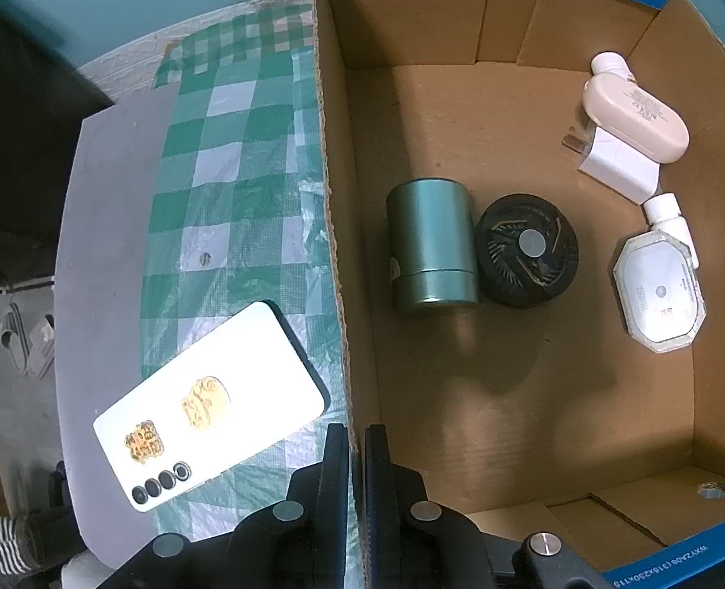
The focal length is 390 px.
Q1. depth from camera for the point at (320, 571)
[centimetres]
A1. Measured from the camera, the point at (320, 571) is 6.2cm away.

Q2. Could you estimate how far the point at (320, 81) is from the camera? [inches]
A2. Looking through the camera, the point at (320, 81) is about 4.7in away.

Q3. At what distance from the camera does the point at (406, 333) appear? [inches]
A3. The depth of the point at (406, 333) is 8.1in.

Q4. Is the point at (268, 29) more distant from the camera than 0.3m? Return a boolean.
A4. True

